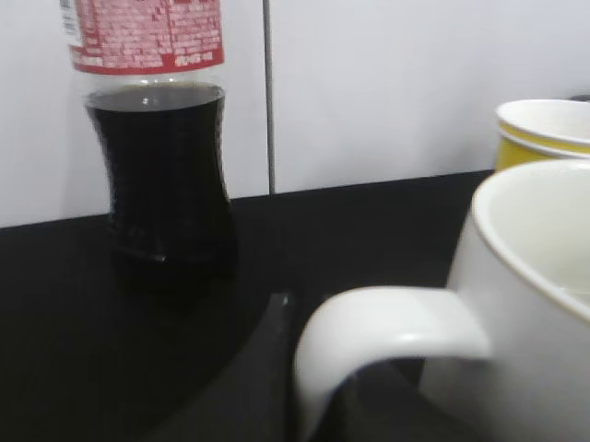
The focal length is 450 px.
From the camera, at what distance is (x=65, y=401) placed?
163 mm

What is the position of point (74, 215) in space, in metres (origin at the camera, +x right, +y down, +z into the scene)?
(-0.141, 0.006, 0.290)

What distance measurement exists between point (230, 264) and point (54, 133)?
140mm

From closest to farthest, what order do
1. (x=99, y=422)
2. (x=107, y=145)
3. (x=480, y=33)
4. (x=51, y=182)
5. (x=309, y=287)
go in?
(x=99, y=422) → (x=107, y=145) → (x=309, y=287) → (x=51, y=182) → (x=480, y=33)

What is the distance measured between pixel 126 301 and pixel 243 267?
59 mm

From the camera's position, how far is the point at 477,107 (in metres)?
0.343

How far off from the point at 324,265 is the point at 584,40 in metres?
0.279

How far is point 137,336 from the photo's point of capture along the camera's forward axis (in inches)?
7.60

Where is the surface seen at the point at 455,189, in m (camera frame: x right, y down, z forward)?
(0.119, -0.012, 0.337)

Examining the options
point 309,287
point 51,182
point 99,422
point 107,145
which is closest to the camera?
point 99,422

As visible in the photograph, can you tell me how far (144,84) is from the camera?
0.166 metres

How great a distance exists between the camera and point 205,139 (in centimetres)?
18.8

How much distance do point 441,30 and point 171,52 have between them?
215 mm

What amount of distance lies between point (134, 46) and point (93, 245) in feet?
0.468

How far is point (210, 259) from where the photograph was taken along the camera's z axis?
0.206 metres

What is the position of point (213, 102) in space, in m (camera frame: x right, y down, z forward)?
(-0.033, -0.042, 0.185)

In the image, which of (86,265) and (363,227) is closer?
(86,265)

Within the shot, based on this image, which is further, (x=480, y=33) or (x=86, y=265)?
(x=480, y=33)

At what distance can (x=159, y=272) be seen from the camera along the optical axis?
0.198 metres

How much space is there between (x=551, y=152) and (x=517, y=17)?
0.575ft

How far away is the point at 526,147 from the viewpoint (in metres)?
0.208

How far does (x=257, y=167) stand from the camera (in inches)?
12.19
